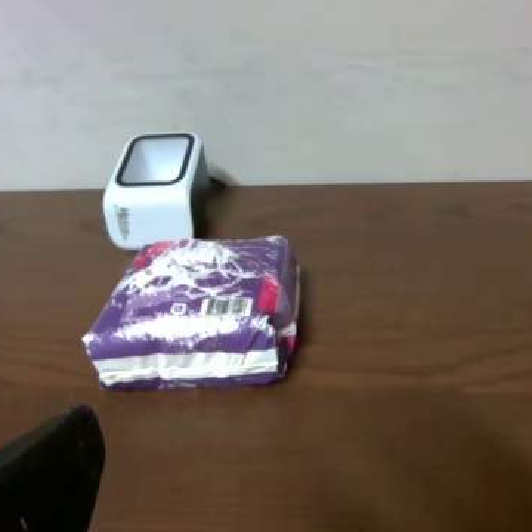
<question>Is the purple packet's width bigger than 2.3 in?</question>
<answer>Yes</answer>
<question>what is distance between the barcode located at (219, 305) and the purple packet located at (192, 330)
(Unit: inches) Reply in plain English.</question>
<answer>Roughly 1 in.</answer>
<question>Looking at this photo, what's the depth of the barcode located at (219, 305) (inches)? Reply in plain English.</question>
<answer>I'd estimate 12 in.</answer>
